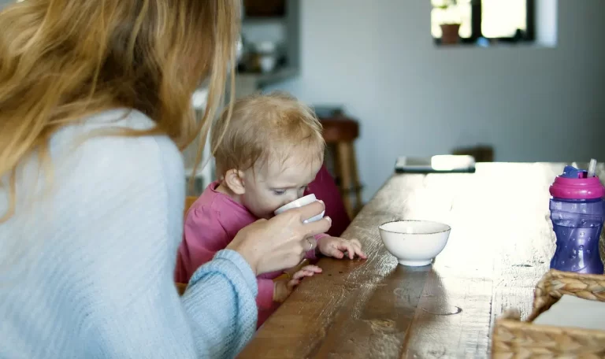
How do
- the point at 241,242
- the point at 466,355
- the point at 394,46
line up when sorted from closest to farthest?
the point at 466,355 < the point at 241,242 < the point at 394,46

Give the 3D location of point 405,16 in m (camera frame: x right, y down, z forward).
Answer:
(0.70, -1.12, 5.21)

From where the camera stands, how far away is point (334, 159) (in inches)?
195

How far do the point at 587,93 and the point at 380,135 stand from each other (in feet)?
4.61

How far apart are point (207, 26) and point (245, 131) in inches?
21.1

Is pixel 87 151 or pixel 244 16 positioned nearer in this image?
pixel 87 151

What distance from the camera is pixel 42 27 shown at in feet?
3.33

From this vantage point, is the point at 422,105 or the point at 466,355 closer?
the point at 466,355

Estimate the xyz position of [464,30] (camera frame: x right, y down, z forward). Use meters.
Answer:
(1.15, -1.06, 5.40)

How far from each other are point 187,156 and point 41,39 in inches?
107

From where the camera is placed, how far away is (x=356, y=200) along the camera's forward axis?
16.9ft

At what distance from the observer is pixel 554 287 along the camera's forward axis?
3.05 feet

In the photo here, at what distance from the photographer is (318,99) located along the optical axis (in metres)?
5.42

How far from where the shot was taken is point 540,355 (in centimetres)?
74

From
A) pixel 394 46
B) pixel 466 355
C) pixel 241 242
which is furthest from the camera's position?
pixel 394 46

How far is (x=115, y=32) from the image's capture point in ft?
3.29

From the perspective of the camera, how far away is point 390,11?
5.21 m

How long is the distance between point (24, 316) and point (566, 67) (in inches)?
185

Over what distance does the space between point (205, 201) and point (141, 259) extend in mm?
746

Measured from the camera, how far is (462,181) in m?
2.27

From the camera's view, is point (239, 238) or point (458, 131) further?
point (458, 131)

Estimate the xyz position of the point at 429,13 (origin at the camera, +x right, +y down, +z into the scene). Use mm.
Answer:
(866, -1129, 5176)

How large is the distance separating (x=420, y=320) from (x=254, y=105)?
2.40 feet
